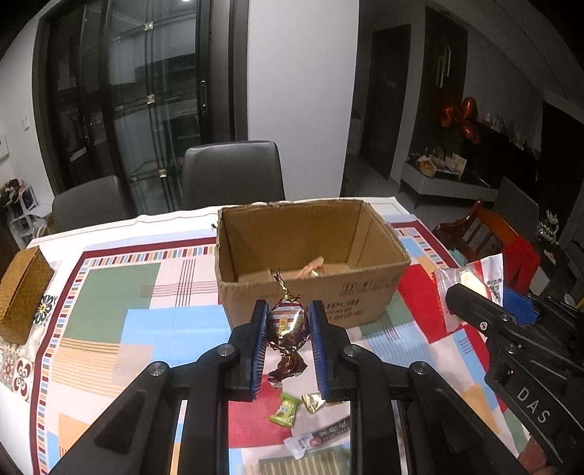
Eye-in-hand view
Question: What's the distance to the surface at (x=172, y=408) from the camera position (cm)? Leave out the unit.
Answer: 5.2

Question: Estimate the camera's range to the surface at (x=231, y=350). [cm] Leave out the unit.
Answer: 7.4

Question: depth from camera for the surface at (x=424, y=200)
[cm] Leave out the unit.
Answer: 219.9

Question: How far away does the surface at (x=201, y=105) sit from the point where this was shot (cm)? Leave out the unit.
Answer: 108.5

Question: Depth to the surface at (x=390, y=76), please. [cm] Leave out the unit.
Answer: 219.6

Question: Which sits further from the lens, the surface at (x=144, y=313) or the surface at (x=350, y=196)?
Answer: surface at (x=350, y=196)

Question: How long would a straight line from the surface at (x=424, y=200) to the surface at (x=201, y=105) be (cm)? Leave out the unit.
Answer: 228.3

